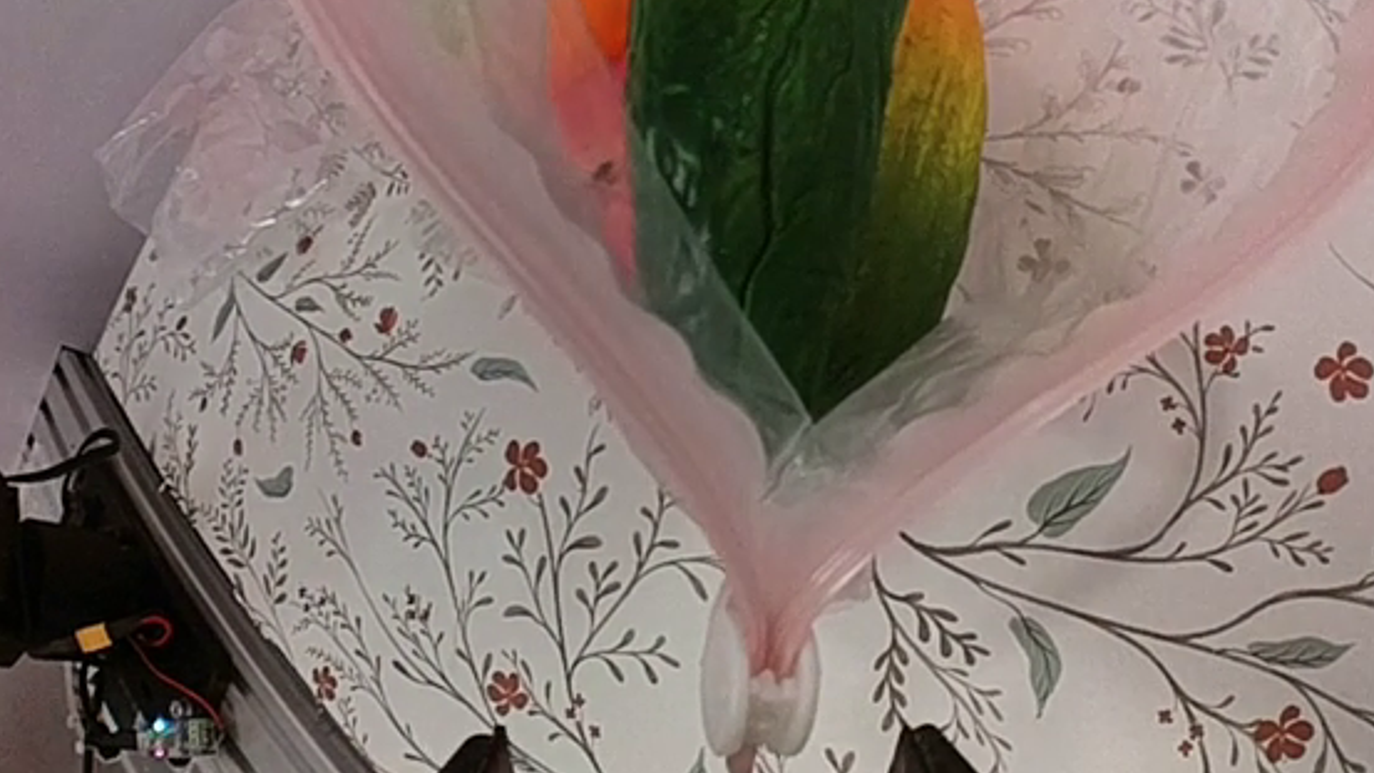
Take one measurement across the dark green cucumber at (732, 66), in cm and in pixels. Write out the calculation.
Real span ≈ 4.1 cm
Opposite edges: (629, 59), (889, 78)
Apparent span = √((889 - 629)² + (78 - 59)²) = 261 px
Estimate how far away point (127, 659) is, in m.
0.33
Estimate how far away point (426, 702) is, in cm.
27.3
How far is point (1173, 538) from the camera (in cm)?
19.0
